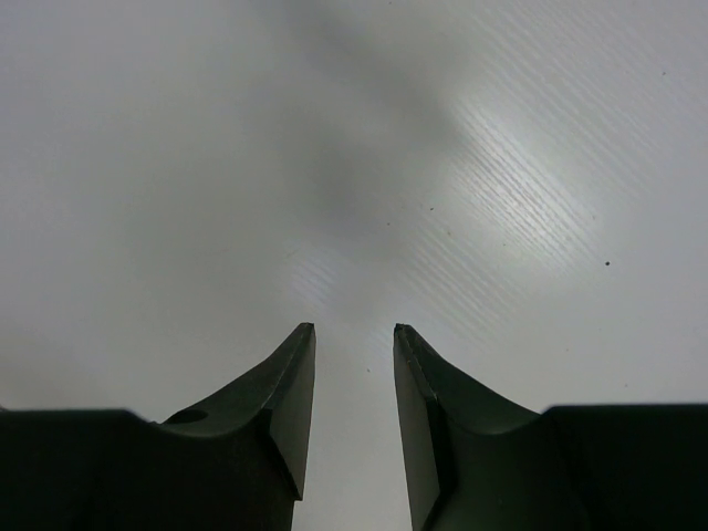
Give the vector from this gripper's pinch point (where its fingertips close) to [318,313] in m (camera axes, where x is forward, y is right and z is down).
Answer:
(0.134, -0.026, 0.006)

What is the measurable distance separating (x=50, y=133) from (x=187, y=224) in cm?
9.7

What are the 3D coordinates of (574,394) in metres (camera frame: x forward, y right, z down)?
(0.283, 0.139, 0.081)

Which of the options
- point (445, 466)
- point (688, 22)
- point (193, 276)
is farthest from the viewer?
point (193, 276)

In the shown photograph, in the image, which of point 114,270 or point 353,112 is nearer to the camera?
point 353,112

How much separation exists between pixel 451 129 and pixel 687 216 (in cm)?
13.8

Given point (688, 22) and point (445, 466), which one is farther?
point (688, 22)

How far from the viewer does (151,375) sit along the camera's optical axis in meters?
0.317

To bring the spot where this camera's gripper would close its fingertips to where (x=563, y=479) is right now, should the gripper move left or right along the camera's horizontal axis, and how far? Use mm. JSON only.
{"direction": "right", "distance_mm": 20}

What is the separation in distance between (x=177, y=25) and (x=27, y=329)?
0.242 metres

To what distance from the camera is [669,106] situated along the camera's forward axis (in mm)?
219

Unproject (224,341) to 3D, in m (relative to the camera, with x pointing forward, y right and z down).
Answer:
(0.299, -0.095, 0.048)

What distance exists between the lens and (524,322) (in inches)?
10.60

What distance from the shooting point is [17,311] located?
31.1 cm

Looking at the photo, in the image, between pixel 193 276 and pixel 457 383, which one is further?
pixel 193 276

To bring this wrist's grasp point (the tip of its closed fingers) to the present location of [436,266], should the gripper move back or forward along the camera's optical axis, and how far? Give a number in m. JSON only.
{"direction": "forward", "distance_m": 0.114}

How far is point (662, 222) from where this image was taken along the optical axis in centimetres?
23.9

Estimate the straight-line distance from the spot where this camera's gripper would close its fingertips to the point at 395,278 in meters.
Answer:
0.123

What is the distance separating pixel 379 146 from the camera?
0.794ft

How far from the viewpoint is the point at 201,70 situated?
0.238 m

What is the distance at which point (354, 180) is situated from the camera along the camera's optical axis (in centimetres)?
25.0

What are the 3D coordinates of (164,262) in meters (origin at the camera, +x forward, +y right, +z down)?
(0.283, -0.129, -0.005)

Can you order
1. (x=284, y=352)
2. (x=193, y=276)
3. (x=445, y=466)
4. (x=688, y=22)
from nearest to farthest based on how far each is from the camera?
1. (x=445, y=466)
2. (x=284, y=352)
3. (x=688, y=22)
4. (x=193, y=276)

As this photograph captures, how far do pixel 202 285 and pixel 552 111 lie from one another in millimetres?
232

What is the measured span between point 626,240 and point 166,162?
0.892 ft

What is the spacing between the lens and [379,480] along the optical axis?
32.7 cm

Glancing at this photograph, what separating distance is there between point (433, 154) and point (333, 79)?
0.220 ft
